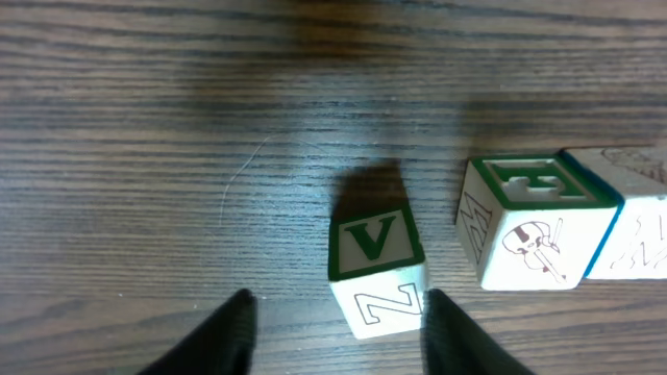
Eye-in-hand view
With the gripper as reference, the picture-faced block at x=628, y=168 sits to the right.
The forward distance from the fingertips along the tool axis to the picture-faced block at x=628, y=168 is 18 millimeters.
For the fingers to point right at the picture-faced block at x=628, y=168, the wrist-cam view says move up.
